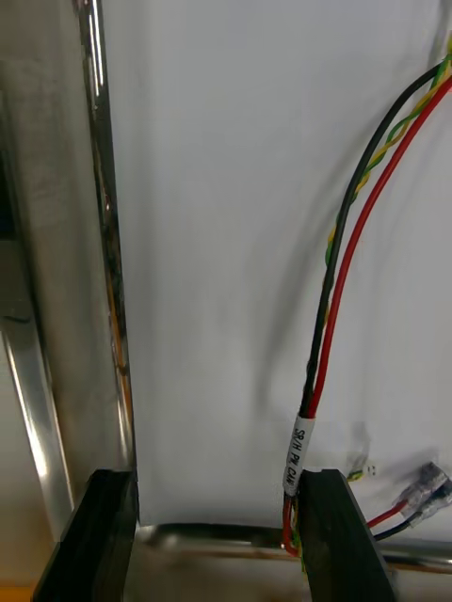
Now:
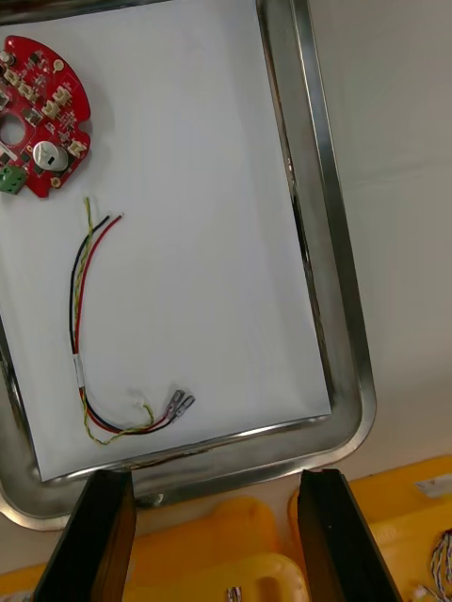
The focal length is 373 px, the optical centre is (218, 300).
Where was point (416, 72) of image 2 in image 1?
out of view
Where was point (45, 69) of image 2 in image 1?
out of view
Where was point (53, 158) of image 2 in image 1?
out of view
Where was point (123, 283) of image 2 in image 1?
[411, 252]
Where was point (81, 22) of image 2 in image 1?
out of view
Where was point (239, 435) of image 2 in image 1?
out of view
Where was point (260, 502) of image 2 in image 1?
out of view
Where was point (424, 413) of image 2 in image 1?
out of view
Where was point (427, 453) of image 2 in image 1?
out of view
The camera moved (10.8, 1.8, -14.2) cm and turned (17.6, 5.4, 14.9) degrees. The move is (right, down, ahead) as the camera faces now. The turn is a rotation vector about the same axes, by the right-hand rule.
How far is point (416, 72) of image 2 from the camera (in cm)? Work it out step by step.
Match in image 1: out of view, so can't triangulate
Depth ≈ 26.0 cm
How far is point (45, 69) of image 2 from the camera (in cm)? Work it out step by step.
Match in image 1: out of view, so can't triangulate
Depth ≈ 22.4 cm
